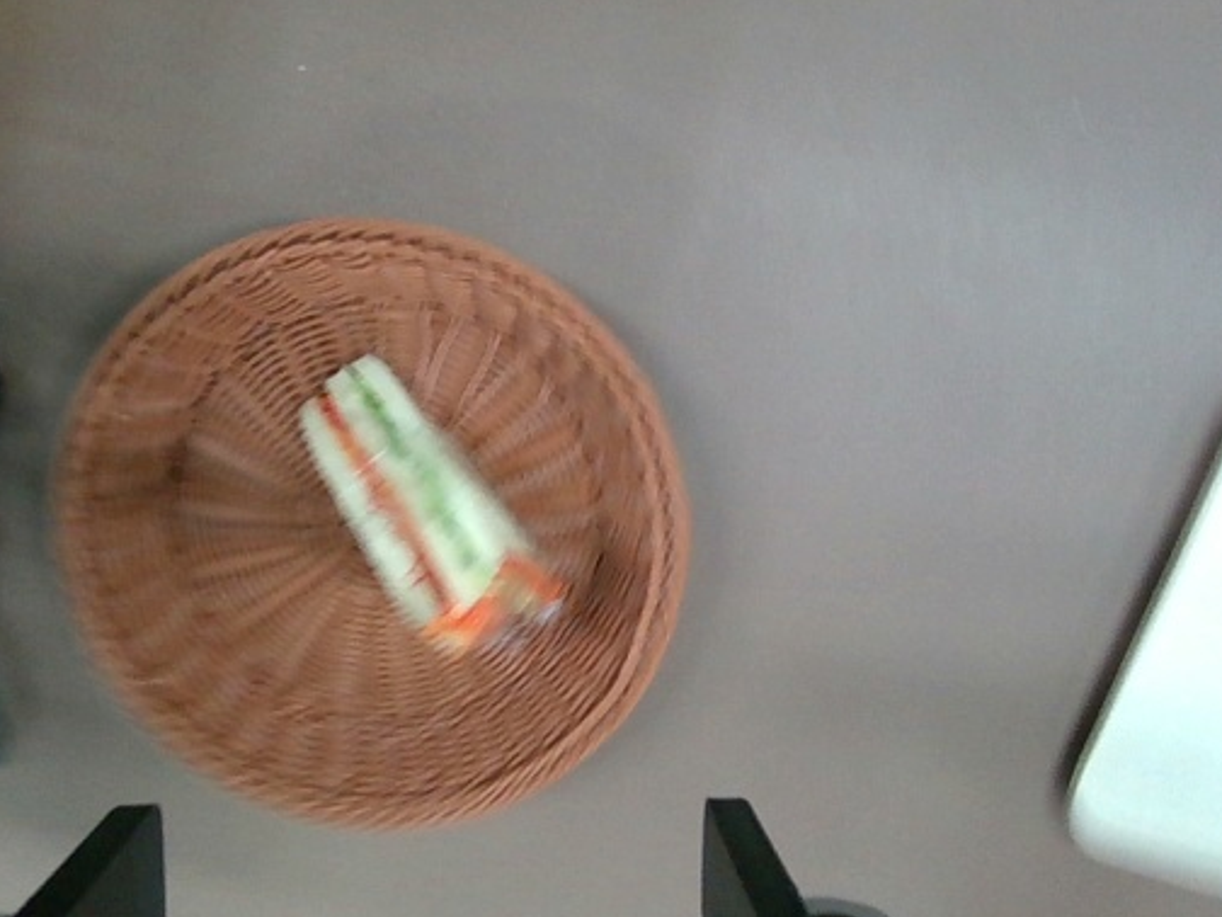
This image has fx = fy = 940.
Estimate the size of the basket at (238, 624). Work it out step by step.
Real span: about 28.6 cm
Edges: (59, 524), (687, 524)
Apparent span = 687 - 59 = 628 px
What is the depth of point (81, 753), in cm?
51.5
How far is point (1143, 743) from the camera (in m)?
0.511
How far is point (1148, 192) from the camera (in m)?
0.453
